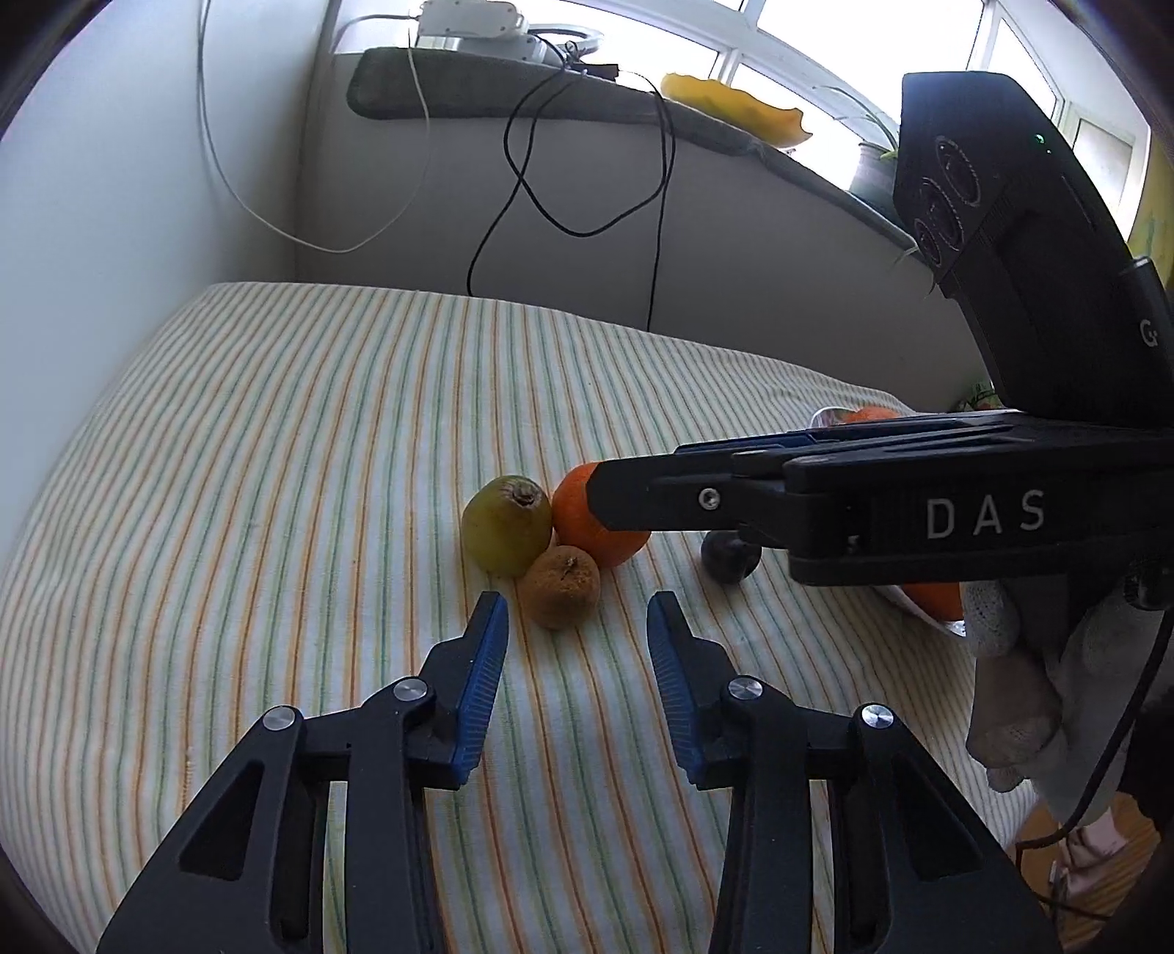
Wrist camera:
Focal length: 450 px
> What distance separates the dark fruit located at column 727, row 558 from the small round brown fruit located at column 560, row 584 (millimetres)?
About 72 mm
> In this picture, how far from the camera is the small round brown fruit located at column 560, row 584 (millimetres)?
About 132 mm
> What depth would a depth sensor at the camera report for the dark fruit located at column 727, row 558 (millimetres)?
About 167 mm
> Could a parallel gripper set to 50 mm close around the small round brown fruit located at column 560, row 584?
Yes
